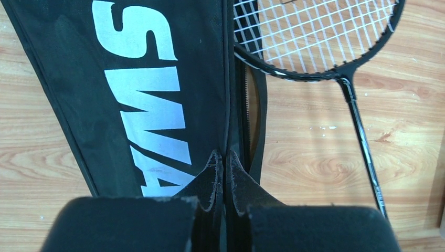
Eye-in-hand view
Depth estimate for the racket bag located at [131, 79], please. Answer in inches.
=> Around 7.2 inches
Could you figure out which of the point at [205, 144] and the point at [348, 150] is farther away?
=> The point at [348, 150]
Camera distance of the point at [59, 189] in inches?
=> Around 7.3 inches
How much extra distance from the camera does the point at [321, 93] have compared with the point at [212, 14] in inches?
=> Around 2.0 inches
How much distance separates the camera from the point at [367, 77] in inches?
=> Around 9.7 inches
